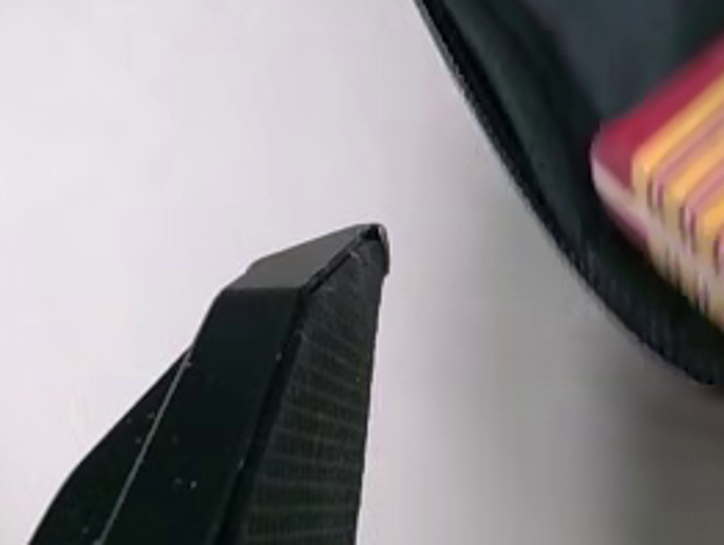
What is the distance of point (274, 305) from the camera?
8.1 cm

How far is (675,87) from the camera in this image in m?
0.108

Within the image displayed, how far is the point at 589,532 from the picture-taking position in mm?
117

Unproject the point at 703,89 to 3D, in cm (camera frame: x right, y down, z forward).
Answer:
(3.5, -1.8, 10.6)

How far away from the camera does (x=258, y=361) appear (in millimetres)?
77

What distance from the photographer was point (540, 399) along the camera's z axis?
0.123 meters

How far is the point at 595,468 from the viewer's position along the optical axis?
119mm

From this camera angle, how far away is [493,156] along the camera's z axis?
136mm

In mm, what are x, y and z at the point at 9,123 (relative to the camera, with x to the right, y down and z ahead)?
(-55, -24, 181)

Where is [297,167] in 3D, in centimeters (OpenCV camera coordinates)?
(-0.8, -1.4, 15.1)

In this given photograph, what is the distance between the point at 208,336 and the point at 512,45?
6.8 cm

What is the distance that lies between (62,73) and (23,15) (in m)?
0.017

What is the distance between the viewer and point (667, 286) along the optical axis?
0.373 ft

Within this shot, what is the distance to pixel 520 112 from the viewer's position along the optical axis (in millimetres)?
128
